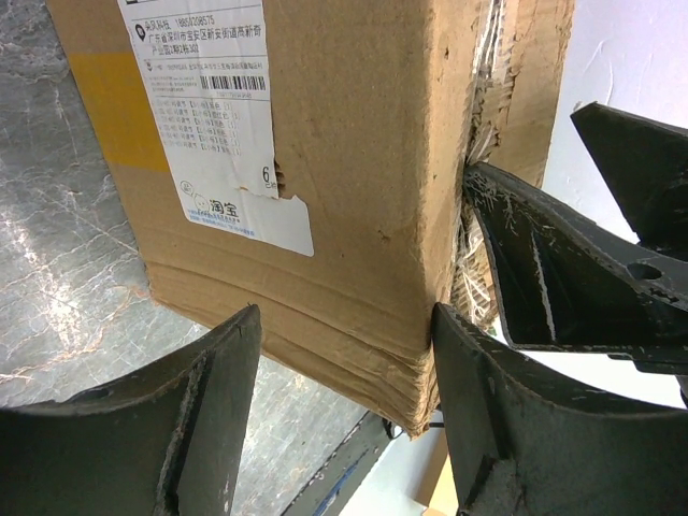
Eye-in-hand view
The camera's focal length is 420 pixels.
Range to the spot at pixel (95, 314)? Answer in centimetres.
22.2 centimetres.

Which one is more in the foreground, the spot at pixel (194, 171) or the spot at pixel (296, 415)?
The spot at pixel (194, 171).

Camera distance of the spot at pixel (528, 438)? Answer in centimetres.
6.8 centimetres.

Checking: how far is the spot at pixel (214, 378) from my camera right now? Answer in centimetres.
9.5 centimetres.

